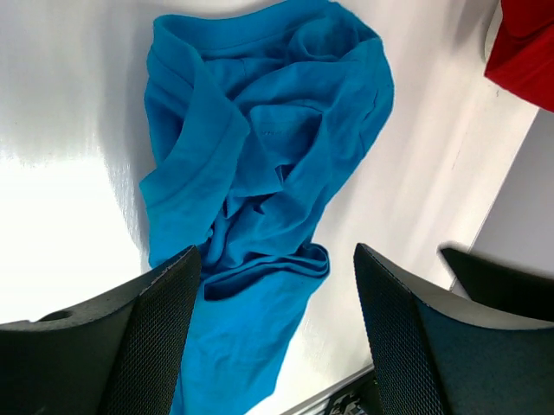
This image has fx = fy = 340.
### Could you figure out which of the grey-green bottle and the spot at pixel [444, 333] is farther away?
I can't see the grey-green bottle here.

